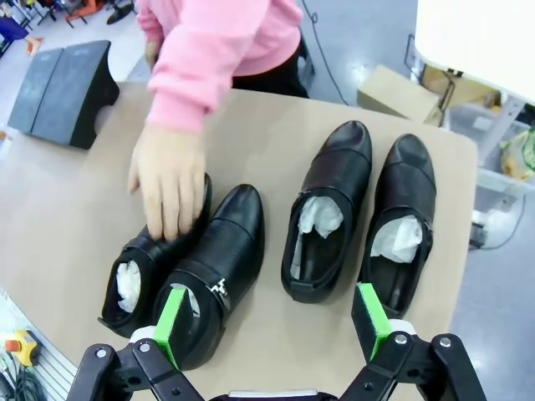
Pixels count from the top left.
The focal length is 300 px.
[INFO] the black shoe seen at [340, 169] breadth: 76 millimeters.
[INFO] the black shoe seen at [340, 169]/the cardboard box seen at [387, 92] farther from lens: The cardboard box.
[INFO] est. distance the black shoe seen at [340, 169] to the cardboard box seen at [387, 92]: 1081 millimeters.
